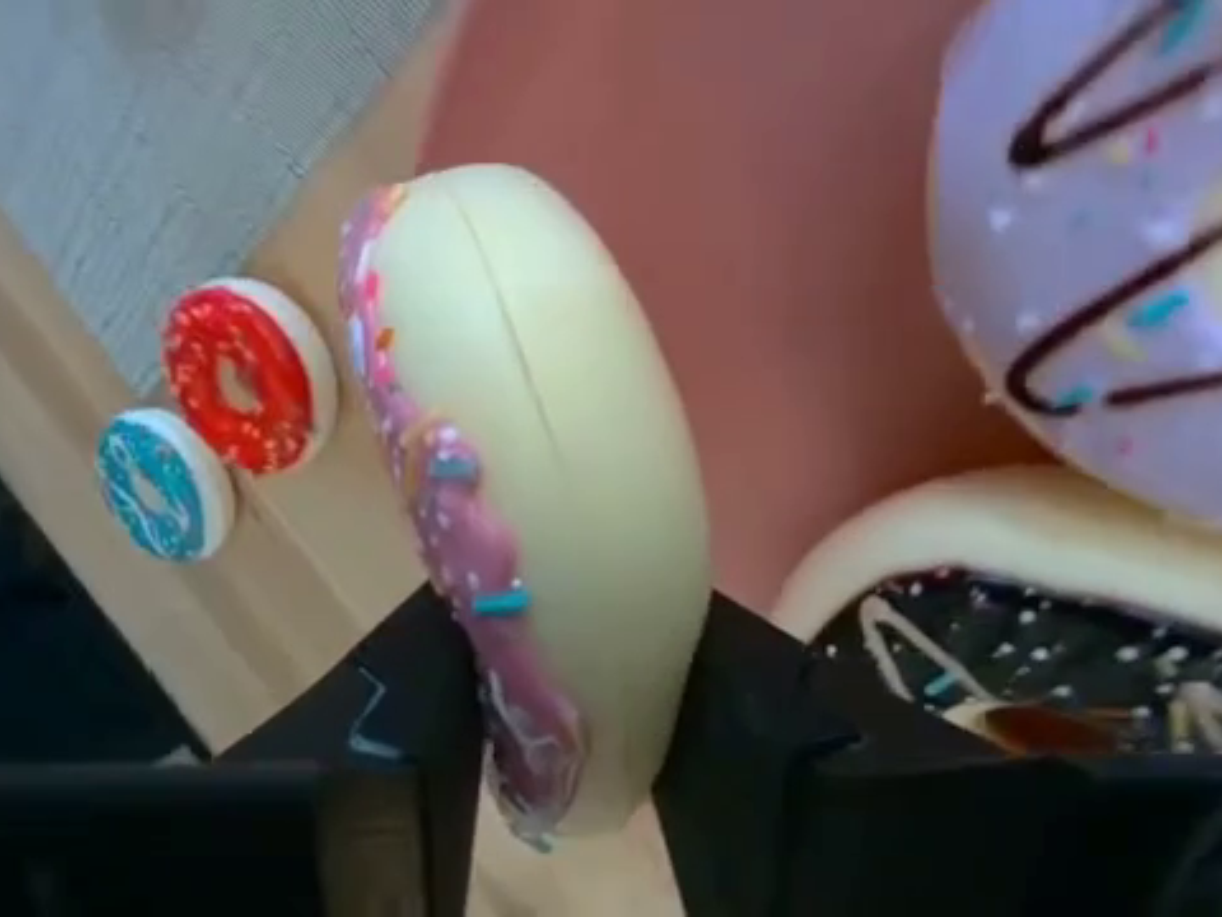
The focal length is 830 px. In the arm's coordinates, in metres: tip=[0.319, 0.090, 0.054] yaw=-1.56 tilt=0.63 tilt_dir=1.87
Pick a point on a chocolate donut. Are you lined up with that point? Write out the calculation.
Chocolate donut: at (1032, 663)
Spot straight below the gripper: (729, 432)
Offset right in the image ≈ 0.052 m
Offset up in the image ≈ -0.002 m
Image right, in the arm's axes = (cos(yaw), sin(yaw)) = (cos(-1.56), sin(-1.56)) = (0.011, -1.000)
Image up, in the arm's axes = (-sin(yaw), cos(yaw)) = (1.000, 0.011)
Move = offset right * image right + offset up * image up = 0.052 * (0.011, -1.000) + (-0.002) * (1.000, 0.011) = (-0.001, -0.052) m
Target = tip + move = (0.319, 0.090) + (-0.001, -0.052) = (0.318, 0.038) m
Length of the move = sqrt((-0.001)^2 + (-0.052)^2) = 0.052 m
Lined up (within 0.02 m)? 0.052 >= 0.02, so no
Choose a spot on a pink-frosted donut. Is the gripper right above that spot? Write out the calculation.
Pink-frosted donut: at (535, 536)
Spot straight below the gripper: (729, 432)
Offset right in the image ≈ 0.009 m, after correcting for the viewing angle (in raw pixels, the point is left of the landing spot)
Offset up in the image ≈ 0.028 m, after correcting for the viewing angle (in raw pixels, the point is below the landing spot)
Image right, in the arm's axes = (cos(yaw), sin(yaw)) = (cos(-1.56), sin(-1.56)) = (0.011, -1.000)
Image up, in the arm's axes = (-sin(yaw), cos(yaw)) = (1.000, 0.011)
Move = offset right * image right + offset up * image up = 0.009 * (0.011, -1.000) + 0.028 * (1.000, 0.011) = (0.028, -0.009) m
Target = tip + move = (0.319, 0.090) + (0.028, -0.009) = (0.347, 0.081) m
Length of the move = sqrt(0.028^2 + (-0.009)^2) = 0.029 m
Lined up (within 0.02 m)? 0.029 >= 0.02, so no
